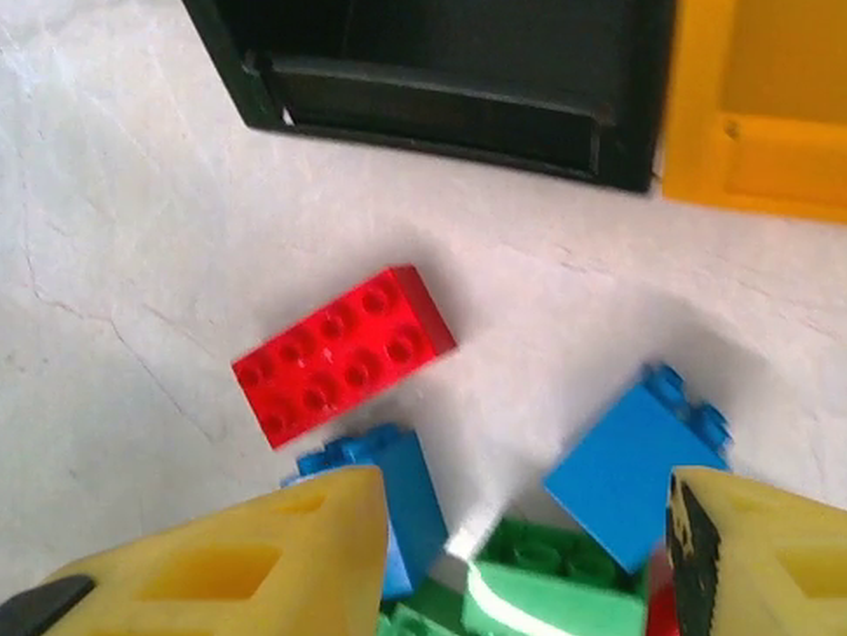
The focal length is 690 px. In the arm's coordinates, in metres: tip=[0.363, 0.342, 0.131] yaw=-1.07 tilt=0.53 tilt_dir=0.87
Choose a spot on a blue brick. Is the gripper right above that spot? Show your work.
Blue brick: pixel (610, 481)
Going straight down, the gripper lands at: (604, 373)
Error right in the picture ≈ 0.004 m
Error up in the picture ≈ -0.024 m
Picture right, in the arm's axes = (cos(yaw), sin(yaw)) = (cos(-1.07), sin(-1.07)) = (0.480, -0.877)
Picture up, in the arm's axes = (-sin(yaw), cos(yaw)) = (0.877, 0.480)
Move = error right * picture right + error up * picture up = 0.004 * (0.480, -0.877) + (-0.024) * (0.877, 0.480) = (-0.019, -0.015) m
New position = tip + move = (0.363, 0.342) + (-0.019, -0.015) = (0.344, 0.327) m
Distance to move = sqrt((-0.019)^2 + (-0.015)^2) = 0.024 m
Lined up (within 0.02 m)? 0.024 >= 0.02, so no
